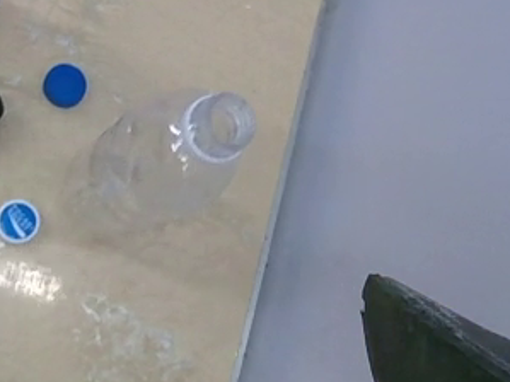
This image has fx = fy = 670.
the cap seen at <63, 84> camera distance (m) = 0.476
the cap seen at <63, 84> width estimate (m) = 0.030
